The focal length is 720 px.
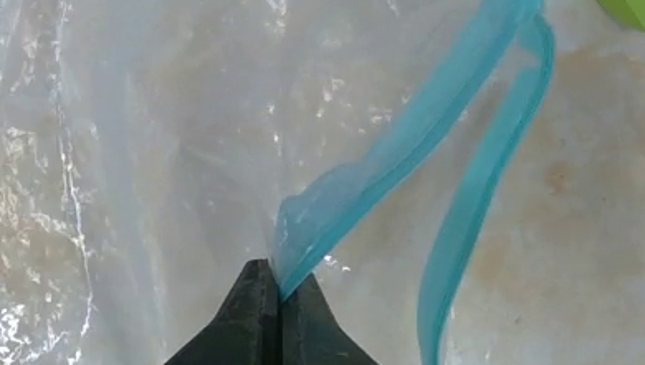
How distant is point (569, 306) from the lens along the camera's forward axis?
0.31 metres

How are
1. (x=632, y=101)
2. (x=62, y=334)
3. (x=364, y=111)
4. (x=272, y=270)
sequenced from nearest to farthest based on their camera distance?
(x=272, y=270) → (x=62, y=334) → (x=364, y=111) → (x=632, y=101)

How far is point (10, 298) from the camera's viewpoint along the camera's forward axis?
26.1cm

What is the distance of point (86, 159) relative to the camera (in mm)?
269

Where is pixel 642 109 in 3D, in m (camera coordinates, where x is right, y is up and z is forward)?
(0.139, 0.032, 0.321)

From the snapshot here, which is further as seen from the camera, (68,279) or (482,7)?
(482,7)

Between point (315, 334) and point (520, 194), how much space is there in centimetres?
21.8

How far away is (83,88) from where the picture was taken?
0.27m

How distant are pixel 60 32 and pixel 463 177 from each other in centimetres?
17.1

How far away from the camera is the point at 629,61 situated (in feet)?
1.05

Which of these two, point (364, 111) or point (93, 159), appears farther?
point (364, 111)

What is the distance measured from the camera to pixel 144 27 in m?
0.28

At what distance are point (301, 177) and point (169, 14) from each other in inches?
3.26

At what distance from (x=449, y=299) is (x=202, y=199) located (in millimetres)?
109

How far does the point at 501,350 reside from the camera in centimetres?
30.2

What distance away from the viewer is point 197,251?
0.28 m

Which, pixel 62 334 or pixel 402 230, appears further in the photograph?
pixel 402 230

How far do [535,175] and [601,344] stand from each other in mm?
78

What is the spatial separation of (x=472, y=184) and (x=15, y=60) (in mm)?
188

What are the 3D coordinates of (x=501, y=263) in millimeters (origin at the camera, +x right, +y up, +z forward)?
(74, -34, 304)

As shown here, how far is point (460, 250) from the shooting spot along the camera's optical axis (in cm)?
29.9

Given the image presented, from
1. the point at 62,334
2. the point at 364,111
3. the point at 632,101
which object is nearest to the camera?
the point at 62,334

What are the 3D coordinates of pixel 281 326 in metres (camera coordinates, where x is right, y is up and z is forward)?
(-0.007, -0.023, 0.112)
